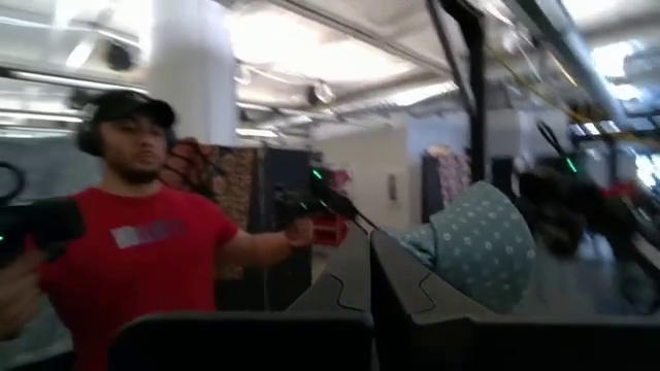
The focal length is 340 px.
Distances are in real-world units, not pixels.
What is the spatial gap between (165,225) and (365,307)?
811mm

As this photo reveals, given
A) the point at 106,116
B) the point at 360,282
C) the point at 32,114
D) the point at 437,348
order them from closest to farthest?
the point at 437,348 → the point at 360,282 → the point at 106,116 → the point at 32,114

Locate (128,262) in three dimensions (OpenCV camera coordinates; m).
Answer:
(-0.415, 0.154, 0.684)

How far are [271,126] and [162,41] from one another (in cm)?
281.9

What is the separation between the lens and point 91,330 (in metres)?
0.662

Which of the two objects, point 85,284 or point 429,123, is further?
point 429,123

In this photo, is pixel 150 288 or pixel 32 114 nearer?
pixel 150 288

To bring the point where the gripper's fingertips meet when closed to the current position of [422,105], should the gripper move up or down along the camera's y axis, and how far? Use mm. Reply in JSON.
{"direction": "up", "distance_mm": 1118}

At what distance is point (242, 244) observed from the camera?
0.907m

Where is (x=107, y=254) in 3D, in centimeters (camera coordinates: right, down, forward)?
(-44.8, 13.4, 66.9)

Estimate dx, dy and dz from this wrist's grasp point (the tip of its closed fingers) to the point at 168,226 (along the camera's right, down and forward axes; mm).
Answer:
(-385, 71, 664)

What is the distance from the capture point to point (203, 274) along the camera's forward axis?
0.802m

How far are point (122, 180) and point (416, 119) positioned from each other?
4.172 m

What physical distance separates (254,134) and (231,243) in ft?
13.860

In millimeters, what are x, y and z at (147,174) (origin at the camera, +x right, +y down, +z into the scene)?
(-427, -30, 781)

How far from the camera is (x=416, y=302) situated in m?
0.063

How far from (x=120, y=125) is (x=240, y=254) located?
425 millimetres

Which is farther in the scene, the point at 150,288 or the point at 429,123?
the point at 429,123

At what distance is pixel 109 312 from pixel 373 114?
14.447 feet

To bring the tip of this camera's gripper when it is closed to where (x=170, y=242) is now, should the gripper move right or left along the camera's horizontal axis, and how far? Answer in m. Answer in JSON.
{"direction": "left", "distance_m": 0.372}

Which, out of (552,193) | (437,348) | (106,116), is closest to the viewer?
(437,348)

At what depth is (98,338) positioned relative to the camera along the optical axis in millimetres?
666

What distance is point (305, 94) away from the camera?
477.5cm

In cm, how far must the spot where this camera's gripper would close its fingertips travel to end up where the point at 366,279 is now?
3.8

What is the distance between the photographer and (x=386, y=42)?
3.494 m

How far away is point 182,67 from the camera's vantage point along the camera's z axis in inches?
84.85

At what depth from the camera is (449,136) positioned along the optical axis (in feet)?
14.304
